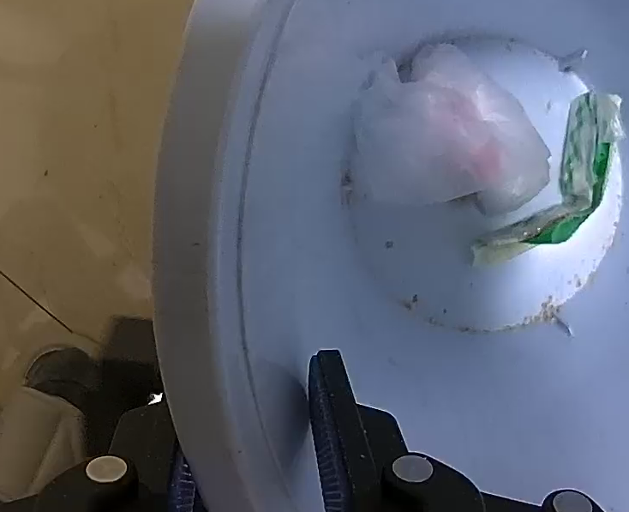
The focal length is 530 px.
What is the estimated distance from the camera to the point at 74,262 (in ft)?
1.801

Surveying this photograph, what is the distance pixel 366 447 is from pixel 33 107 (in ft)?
1.842

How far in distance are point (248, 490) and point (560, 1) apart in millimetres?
171

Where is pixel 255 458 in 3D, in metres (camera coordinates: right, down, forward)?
(-0.010, 0.036, 0.091)

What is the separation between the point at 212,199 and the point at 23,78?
0.555 m

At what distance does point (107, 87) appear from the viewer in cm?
50.6

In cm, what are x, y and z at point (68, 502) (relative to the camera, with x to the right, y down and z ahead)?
(-3.6, 3.8, 6.9)

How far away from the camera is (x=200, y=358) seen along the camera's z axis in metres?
0.086

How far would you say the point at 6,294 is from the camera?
564 mm

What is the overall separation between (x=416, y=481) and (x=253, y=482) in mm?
29

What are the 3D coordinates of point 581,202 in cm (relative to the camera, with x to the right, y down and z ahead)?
(10.4, -1.9, 19.2)

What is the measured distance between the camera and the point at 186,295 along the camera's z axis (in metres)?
0.084

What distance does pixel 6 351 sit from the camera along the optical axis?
582 millimetres

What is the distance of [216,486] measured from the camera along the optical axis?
0.090 m

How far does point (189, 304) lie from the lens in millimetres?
84

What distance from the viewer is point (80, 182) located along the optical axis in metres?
0.530

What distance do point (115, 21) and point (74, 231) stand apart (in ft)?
0.750

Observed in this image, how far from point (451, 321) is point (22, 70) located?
0.526 m
